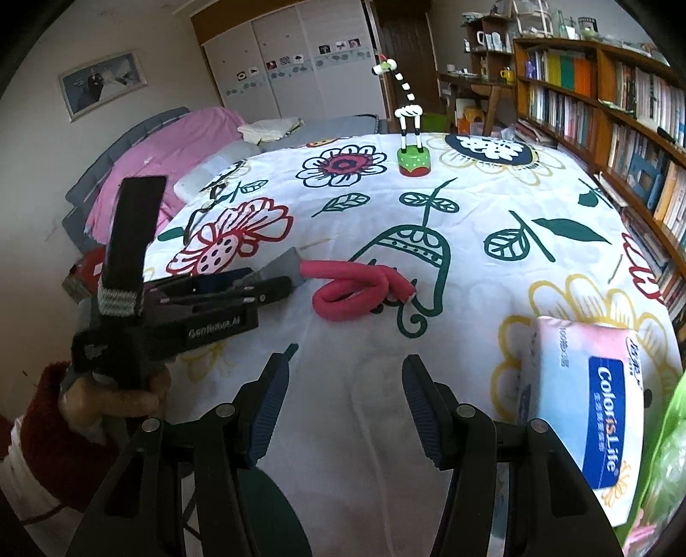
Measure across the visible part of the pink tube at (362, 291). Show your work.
Physical size ~ 7.9 cm
Edge pixels: (316, 291), (415, 291)
Apparent size = 415 - 316 = 99 px
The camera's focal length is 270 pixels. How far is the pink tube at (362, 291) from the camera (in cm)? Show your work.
Depth = focal length * physical size / apparent size = 270 * 7.9 / 99 = 21.5 cm
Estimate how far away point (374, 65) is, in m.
2.373
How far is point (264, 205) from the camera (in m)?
0.353
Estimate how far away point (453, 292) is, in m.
0.198
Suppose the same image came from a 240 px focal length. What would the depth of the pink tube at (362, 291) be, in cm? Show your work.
Depth = focal length * physical size / apparent size = 240 * 7.9 / 99 = 19.2 cm
